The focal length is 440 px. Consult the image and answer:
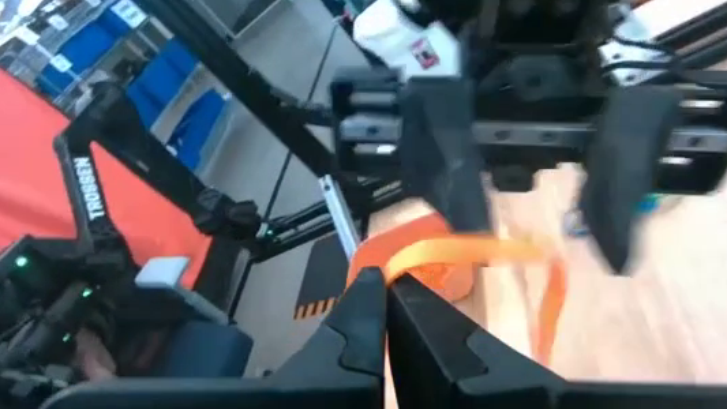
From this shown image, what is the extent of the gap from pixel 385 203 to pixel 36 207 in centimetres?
181.0

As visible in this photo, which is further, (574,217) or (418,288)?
(574,217)

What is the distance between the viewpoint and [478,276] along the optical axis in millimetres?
521

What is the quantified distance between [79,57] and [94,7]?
0.531m

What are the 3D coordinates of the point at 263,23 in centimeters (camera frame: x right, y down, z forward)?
(-118.5, -214.4, 520.7)

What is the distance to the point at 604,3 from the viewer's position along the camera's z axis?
0.181 meters

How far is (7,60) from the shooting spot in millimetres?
2773

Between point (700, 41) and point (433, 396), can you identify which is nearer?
point (433, 396)

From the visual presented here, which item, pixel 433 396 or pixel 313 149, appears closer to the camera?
pixel 433 396

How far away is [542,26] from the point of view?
0.625 ft

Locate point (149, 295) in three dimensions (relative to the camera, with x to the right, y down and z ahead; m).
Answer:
(-0.699, 0.296, 1.404)

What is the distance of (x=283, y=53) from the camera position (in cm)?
458.8

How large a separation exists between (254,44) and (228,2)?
518 mm

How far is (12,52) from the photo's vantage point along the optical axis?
284.6cm

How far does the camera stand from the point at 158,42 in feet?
12.413

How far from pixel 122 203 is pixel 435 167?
2327 mm

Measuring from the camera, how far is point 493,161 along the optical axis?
0.715ft

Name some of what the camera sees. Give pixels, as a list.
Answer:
- orange rubber band (456, 254)
